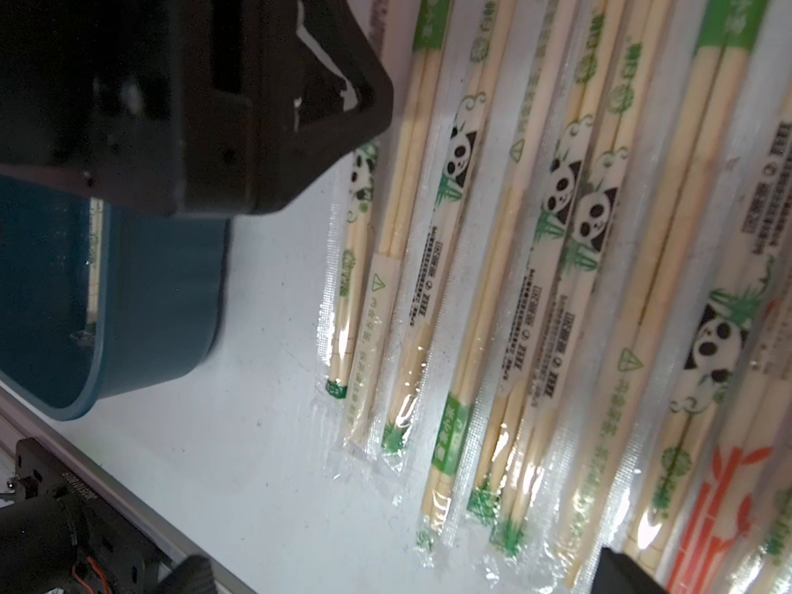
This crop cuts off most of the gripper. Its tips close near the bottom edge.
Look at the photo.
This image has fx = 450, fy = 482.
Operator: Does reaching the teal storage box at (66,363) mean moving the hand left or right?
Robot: left
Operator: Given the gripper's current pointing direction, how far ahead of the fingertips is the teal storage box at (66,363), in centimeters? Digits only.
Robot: 15.7
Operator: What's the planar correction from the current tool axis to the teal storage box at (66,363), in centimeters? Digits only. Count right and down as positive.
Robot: -20.2, 4.5
